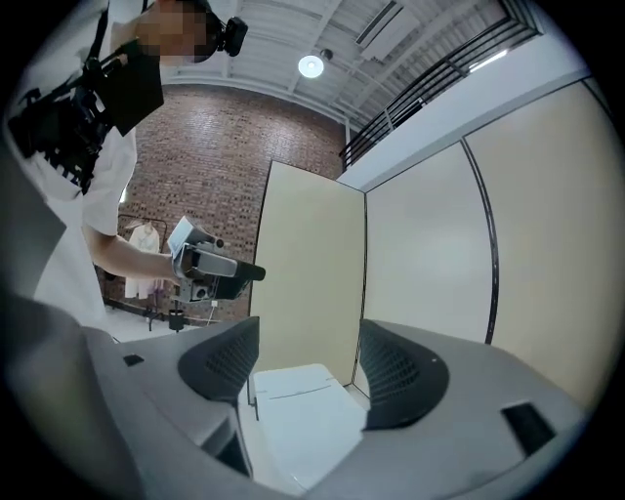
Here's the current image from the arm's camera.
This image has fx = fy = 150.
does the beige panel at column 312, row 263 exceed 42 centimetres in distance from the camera yes
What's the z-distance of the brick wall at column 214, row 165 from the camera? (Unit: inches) around 85 inches
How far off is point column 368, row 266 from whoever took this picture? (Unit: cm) around 115 centimetres
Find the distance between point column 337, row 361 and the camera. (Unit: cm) around 97 centimetres
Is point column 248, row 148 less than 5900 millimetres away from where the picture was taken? yes
